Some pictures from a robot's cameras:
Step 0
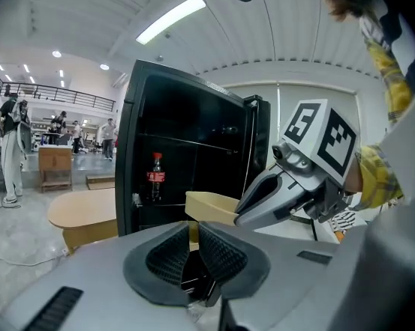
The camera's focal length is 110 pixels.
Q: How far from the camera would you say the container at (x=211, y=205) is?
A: 19.0cm.
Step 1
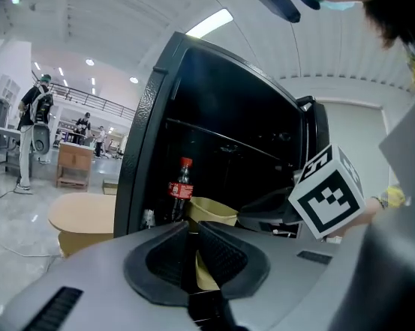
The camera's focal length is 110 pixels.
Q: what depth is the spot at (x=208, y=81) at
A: 20.6cm.
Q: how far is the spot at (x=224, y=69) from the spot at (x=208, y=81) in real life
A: 4.4cm.
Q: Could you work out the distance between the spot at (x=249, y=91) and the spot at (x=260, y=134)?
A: 15.1cm.
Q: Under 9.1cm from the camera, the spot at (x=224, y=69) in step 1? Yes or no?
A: No.
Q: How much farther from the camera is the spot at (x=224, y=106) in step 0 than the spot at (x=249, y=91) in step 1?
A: 11.4cm.
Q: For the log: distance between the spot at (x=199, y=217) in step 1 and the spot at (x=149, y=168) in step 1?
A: 16.1cm.
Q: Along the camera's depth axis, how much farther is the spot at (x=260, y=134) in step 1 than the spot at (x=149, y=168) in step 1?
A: 20.5cm.
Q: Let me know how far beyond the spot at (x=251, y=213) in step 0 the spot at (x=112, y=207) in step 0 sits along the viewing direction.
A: 39.0cm.
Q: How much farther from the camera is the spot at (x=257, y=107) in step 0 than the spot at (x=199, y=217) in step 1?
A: 8.7cm.
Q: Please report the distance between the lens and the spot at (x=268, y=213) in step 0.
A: 12.5cm.
